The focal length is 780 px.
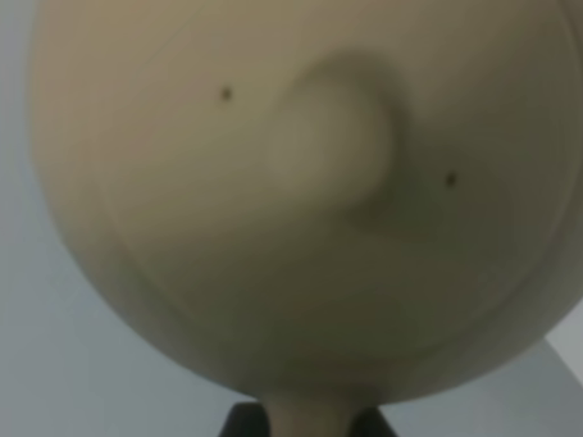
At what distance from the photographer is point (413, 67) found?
87 mm

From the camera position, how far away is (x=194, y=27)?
0.289 ft

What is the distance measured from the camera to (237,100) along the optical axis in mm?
88

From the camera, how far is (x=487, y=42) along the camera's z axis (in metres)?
0.09

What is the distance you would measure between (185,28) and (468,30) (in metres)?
0.03

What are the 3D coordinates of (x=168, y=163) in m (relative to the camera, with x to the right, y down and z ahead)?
(-0.014, -0.006, 0.091)

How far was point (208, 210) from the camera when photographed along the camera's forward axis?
0.300 feet

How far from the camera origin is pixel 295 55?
0.283ft

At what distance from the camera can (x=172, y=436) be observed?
0.26m

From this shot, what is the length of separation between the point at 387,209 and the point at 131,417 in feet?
0.61

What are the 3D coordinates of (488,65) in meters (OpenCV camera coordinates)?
(0.022, -0.017, 0.088)

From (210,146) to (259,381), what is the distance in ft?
0.10

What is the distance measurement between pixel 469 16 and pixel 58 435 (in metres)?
0.21

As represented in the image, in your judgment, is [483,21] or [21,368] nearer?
[483,21]

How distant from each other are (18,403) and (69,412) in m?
0.02

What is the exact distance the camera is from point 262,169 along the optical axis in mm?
89

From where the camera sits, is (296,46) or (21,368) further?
(21,368)

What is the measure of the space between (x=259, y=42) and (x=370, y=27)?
0.041 feet

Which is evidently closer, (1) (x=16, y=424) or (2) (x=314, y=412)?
(2) (x=314, y=412)

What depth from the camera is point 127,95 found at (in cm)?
9.1

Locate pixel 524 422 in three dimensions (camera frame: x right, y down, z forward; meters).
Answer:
(0.076, 0.066, 0.254)
